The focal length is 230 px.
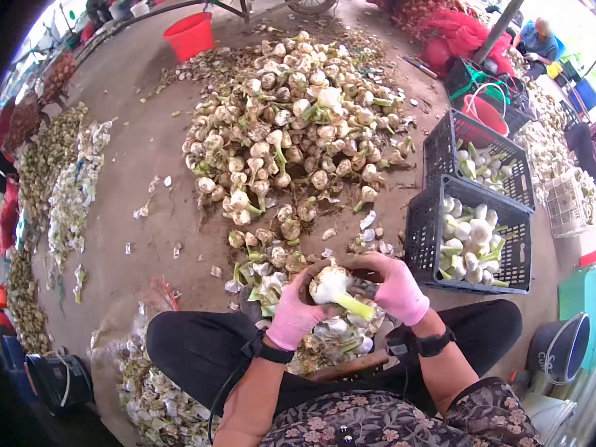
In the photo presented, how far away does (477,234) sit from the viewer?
1.609ft

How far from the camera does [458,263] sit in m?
0.517

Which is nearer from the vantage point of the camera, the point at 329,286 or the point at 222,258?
the point at 329,286

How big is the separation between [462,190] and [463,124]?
1.041 ft

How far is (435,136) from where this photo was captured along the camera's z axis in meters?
0.708

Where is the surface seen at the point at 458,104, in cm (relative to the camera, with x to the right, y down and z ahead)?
(78.5, -60.5, 81.9)

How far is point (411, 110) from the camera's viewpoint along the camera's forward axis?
2.812 ft

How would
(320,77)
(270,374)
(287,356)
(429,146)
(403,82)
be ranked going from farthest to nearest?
(403,82)
(429,146)
(320,77)
(287,356)
(270,374)

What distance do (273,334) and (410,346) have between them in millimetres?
211

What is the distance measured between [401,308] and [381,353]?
10.49 inches

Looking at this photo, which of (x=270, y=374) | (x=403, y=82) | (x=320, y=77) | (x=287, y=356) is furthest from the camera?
(x=403, y=82)

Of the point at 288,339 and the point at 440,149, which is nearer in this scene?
the point at 288,339

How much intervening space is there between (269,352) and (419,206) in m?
0.628

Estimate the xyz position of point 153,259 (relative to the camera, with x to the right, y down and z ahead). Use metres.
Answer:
(-0.552, 0.136, 0.732)

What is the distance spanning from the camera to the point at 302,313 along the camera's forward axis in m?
0.309

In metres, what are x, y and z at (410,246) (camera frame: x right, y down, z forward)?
(0.362, 0.077, 0.677)

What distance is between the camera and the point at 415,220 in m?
0.681

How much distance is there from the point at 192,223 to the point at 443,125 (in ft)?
3.194

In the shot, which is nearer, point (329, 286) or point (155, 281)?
point (329, 286)

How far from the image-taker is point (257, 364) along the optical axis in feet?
0.948

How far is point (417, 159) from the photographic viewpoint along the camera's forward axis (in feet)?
2.592

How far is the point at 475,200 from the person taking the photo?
22.18 inches

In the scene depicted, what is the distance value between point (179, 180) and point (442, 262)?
0.978 meters
